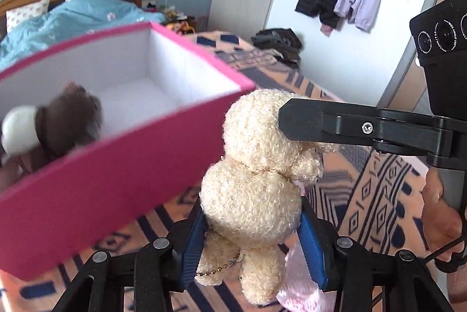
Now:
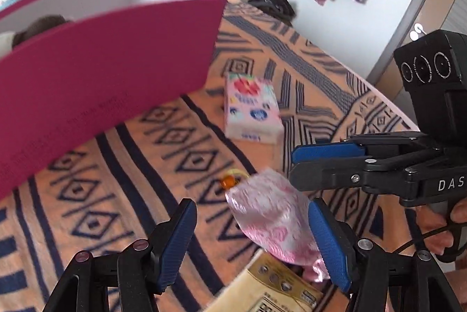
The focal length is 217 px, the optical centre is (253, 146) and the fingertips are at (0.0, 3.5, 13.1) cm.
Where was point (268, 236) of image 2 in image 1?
[301, 307]
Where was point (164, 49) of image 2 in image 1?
[195, 144]
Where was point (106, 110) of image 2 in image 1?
[142, 197]
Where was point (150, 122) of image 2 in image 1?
[187, 205]
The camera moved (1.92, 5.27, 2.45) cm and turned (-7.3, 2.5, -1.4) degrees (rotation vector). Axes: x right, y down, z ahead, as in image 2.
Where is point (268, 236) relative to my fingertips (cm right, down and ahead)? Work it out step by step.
Match in image 1: (301, 307)
Lens distortion: too large to triangulate
Depth ≈ 11.8 cm
Right of the camera ≈ 0.9 cm
Down from the camera ≈ 5.2 cm
From the fingertips = (right, down, depth) - fingertips = (0.9, 5.2, 11.8) - (0.0, 3.5, 13.1) = (0.9, 1.7, -1.3) cm
Between the fingers? maybe
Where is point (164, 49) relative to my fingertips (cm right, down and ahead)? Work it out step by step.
Match in image 1: (195, 144)
Lens distortion: too large to triangulate
Depth ≈ 15.4 cm
Right of the camera ≈ -7.3 cm
Down from the camera ≈ -8.0 cm
From the fingertips = (right, down, depth) - fingertips = (-7.3, -8.0, 15.4) - (0.0, 3.5, 13.1) = (-7.3, -11.5, 2.3) cm
Between the fingers? no
